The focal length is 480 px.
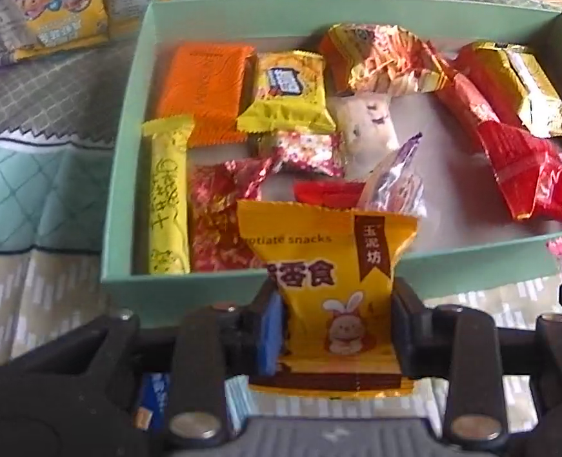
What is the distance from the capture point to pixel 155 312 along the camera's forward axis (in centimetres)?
23.9

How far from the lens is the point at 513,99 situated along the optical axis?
0.343 m

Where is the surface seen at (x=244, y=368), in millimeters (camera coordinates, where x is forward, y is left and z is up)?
(104, 8, -31)

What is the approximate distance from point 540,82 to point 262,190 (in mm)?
253

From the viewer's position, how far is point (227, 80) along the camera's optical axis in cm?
33.4

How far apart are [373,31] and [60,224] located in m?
0.265

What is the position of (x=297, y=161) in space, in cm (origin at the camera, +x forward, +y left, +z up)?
(30.1, -1.0, 4.2)

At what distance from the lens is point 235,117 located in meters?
0.313

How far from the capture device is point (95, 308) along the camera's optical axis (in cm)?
26.0

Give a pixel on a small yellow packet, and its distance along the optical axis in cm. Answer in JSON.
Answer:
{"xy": [39, 9], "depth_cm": 34.4}

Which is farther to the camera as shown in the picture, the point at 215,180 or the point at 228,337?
the point at 215,180

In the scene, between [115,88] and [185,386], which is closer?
[185,386]

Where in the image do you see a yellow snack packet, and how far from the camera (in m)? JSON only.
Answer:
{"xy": [330, 267], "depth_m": 0.128}

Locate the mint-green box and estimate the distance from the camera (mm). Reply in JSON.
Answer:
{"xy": [491, 270], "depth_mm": 251}

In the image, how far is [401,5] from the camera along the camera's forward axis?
358 mm

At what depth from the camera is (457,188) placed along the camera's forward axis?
31.3 cm

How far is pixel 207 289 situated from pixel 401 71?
228 millimetres

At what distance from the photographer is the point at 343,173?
0.306 meters

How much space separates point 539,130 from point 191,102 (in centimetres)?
26.7

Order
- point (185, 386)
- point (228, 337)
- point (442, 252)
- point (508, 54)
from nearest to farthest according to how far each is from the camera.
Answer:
point (185, 386)
point (228, 337)
point (442, 252)
point (508, 54)
